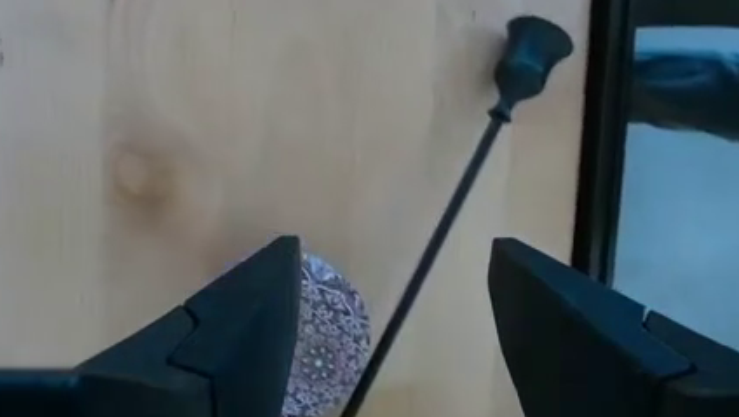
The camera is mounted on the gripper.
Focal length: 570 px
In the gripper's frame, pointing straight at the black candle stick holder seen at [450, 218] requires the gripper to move down.
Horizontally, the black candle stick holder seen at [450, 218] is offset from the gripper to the right.
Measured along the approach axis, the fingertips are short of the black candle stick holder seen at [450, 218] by 13.0 cm.
